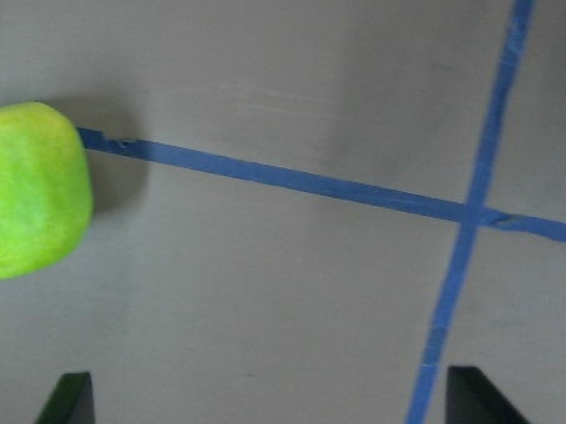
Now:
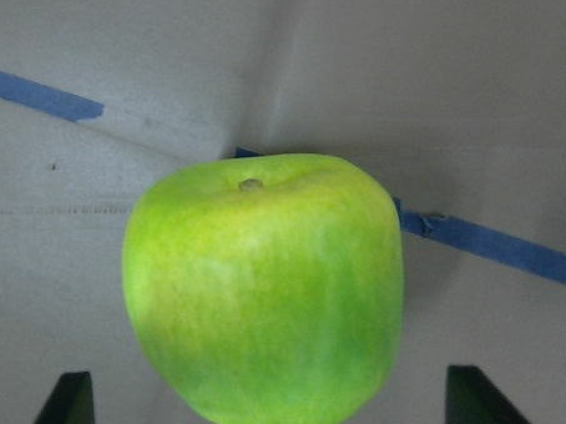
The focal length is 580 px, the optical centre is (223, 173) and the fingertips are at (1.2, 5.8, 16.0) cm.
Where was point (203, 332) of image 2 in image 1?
out of view
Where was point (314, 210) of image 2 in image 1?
out of view
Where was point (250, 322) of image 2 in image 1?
out of view
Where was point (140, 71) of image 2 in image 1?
out of view
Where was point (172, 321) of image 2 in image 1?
out of view
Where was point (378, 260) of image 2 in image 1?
[43, 152]
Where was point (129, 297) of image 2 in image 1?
out of view
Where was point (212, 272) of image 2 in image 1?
out of view
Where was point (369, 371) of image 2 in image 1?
[50, 221]
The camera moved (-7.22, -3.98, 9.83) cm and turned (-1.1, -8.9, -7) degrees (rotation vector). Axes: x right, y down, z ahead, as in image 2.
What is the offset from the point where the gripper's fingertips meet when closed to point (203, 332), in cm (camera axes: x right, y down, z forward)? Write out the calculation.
In image 1: out of view, so can't triangulate
Depth by eye ≈ 14.3 cm
Right of the camera = (x − centre x) × depth ÷ focal length = (203 − 223) × 14.3 ÷ 580 = -0.5 cm
Down from the camera = (y − centre y) × depth ÷ focal length = (332 − 173) × 14.3 ÷ 580 = 3.9 cm
From the fingertips = (right, down, depth) − fingertips = (-0.5, 3.9, 14.3) − (1.2, 5.8, 16.0) = (-1.7, -1.9, -1.7) cm
Between the fingers? no
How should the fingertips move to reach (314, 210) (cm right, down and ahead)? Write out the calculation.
In image 1: out of view, so can't triangulate
Depth by eye ≈ 14.5 cm
Right of the camera = (x − centre x) × depth ÷ focal length = (314 − 223) × 14.5 ÷ 580 = 2.3 cm
Down from the camera = (y − centre y) × depth ÷ focal length = (210 − 173) × 14.5 ÷ 580 = 0.9 cm
From the fingertips = (right, down, depth) − fingertips = (2.3, 0.9, 14.5) − (1.2, 5.8, 16.0) = (1.1, -4.9, -1.5) cm
Between the fingers? no
